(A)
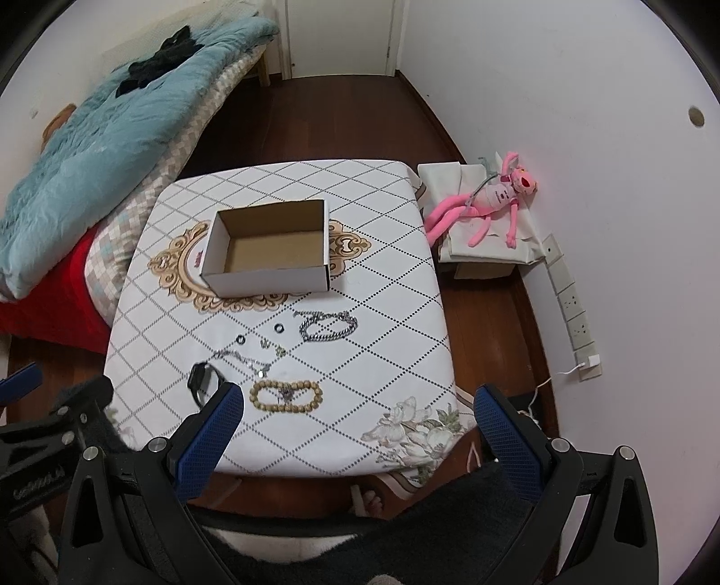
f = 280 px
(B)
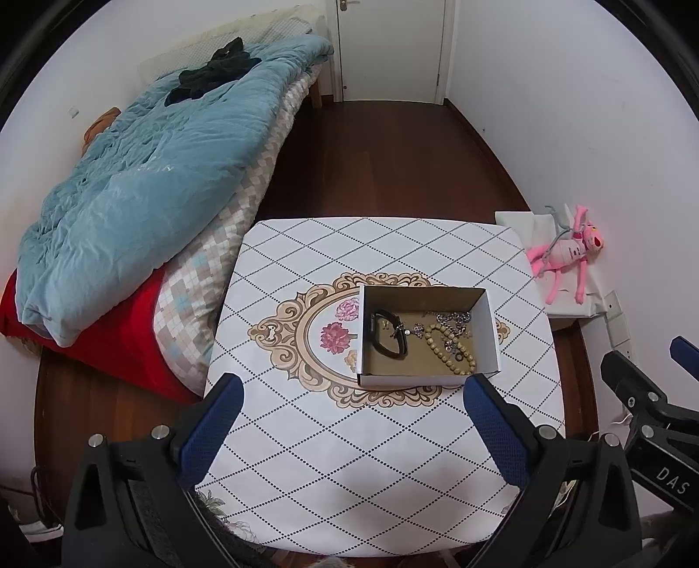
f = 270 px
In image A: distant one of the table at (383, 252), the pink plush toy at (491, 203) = pink plush toy
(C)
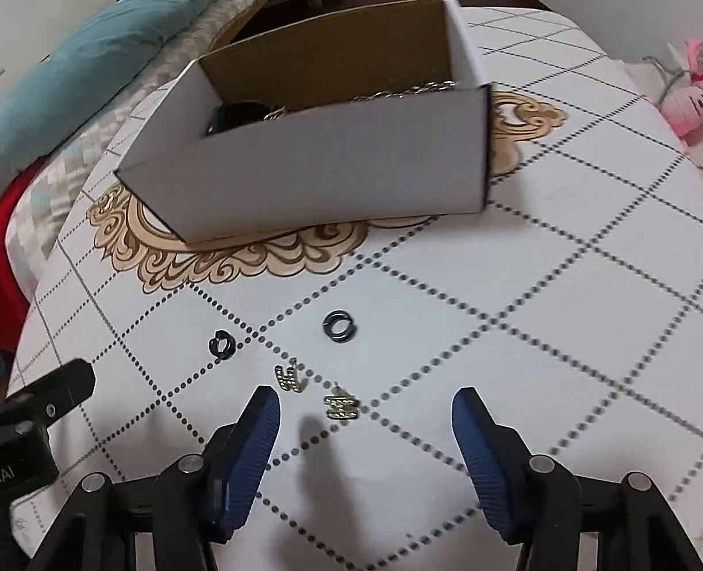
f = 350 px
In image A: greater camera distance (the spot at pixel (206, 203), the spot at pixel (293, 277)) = spot at pixel (206, 203)
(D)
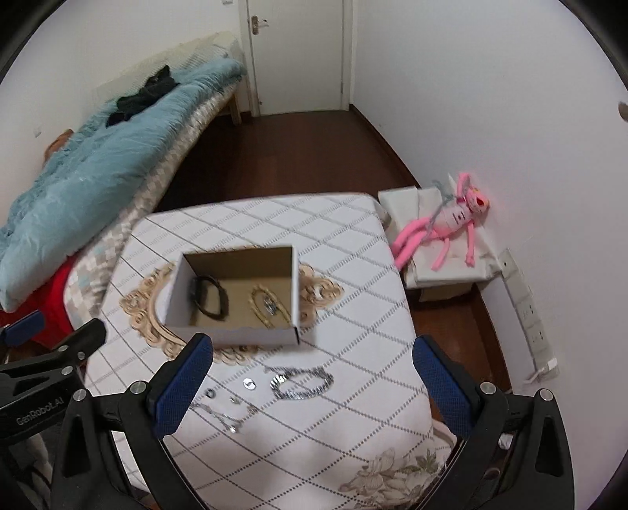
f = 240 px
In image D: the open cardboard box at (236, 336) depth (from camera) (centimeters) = 28.4
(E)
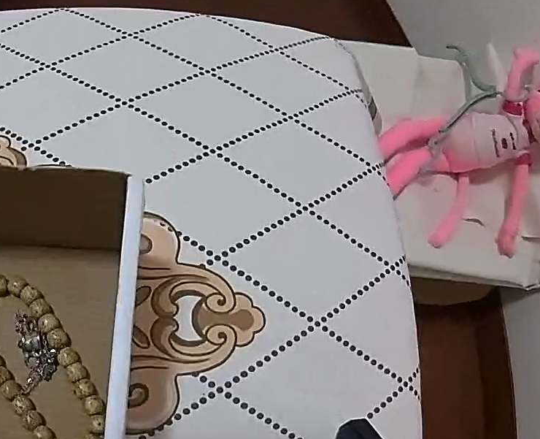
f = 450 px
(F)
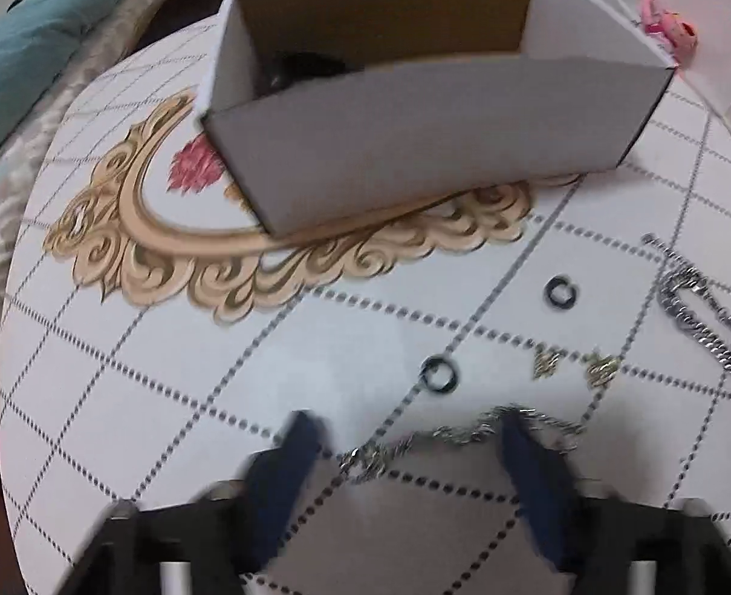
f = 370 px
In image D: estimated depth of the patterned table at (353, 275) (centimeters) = 38.5
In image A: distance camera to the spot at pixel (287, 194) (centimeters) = 48.3
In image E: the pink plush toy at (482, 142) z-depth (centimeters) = 64.8
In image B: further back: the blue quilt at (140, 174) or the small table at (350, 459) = blue quilt
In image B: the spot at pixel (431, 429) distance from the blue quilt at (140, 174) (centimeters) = 66.9
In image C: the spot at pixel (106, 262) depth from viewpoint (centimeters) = 22.8
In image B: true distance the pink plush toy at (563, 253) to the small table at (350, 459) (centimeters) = 87.2
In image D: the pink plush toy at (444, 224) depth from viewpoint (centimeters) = 72.8
